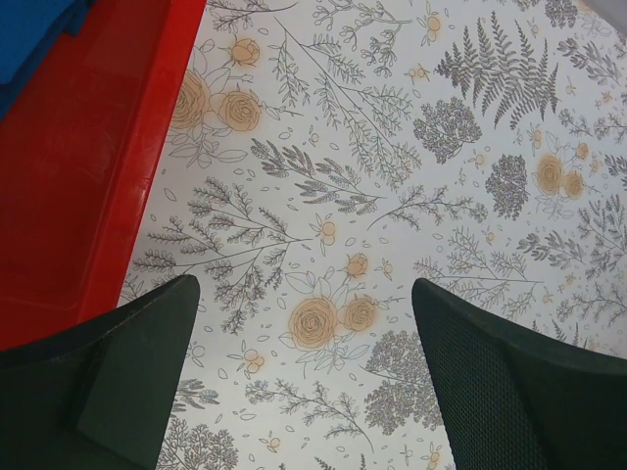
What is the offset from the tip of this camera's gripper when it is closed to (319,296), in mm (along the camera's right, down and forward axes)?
(12, 25, 140)

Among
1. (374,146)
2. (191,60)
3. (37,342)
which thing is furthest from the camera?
(374,146)

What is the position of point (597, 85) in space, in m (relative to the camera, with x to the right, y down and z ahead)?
(0.311, -0.163, 0.405)

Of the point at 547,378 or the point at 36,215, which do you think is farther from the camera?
the point at 36,215

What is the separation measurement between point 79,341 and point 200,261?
0.562 feet

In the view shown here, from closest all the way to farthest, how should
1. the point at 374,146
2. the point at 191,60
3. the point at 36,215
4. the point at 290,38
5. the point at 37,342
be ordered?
the point at 37,342 → the point at 36,215 → the point at 191,60 → the point at 290,38 → the point at 374,146

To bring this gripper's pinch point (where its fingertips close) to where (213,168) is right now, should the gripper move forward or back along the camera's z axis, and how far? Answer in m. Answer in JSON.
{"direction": "forward", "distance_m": 0.102}

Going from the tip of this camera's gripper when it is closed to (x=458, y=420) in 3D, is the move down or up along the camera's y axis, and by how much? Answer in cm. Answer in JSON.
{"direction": "down", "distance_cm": 3.1}

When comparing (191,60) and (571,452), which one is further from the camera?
(191,60)

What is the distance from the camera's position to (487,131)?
1.134ft

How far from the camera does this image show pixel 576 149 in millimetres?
398

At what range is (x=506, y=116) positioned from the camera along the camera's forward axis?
354 mm

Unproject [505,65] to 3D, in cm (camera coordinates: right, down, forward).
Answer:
(18.3, -16.0, 34.9)

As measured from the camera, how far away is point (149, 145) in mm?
163

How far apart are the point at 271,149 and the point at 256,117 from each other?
23 millimetres

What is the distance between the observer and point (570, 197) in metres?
0.399

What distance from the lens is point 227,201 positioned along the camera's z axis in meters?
0.257

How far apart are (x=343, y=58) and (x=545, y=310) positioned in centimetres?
32.5

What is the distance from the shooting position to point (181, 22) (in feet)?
0.544

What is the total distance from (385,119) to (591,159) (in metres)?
0.268

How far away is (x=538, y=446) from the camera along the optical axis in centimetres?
6.9

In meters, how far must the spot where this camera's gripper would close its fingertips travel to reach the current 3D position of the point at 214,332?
0.133

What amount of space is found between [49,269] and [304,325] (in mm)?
167

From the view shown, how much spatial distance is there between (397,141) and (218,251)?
0.165 metres

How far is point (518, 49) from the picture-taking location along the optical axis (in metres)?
0.355

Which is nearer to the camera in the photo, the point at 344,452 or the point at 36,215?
the point at 36,215

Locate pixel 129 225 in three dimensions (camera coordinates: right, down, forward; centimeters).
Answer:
(-7.5, -0.5, 16.3)
